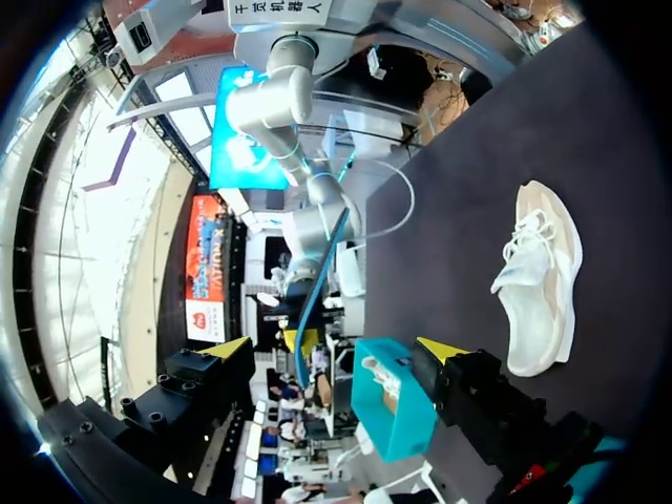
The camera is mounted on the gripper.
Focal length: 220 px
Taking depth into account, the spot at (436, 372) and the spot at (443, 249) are 0.520 meters apart.
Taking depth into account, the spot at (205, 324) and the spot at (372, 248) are 6.618 meters apart.
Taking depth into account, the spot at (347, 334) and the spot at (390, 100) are 2.568 meters apart.
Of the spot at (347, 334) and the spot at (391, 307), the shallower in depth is the spot at (391, 307).
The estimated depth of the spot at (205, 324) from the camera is 5.772 meters.
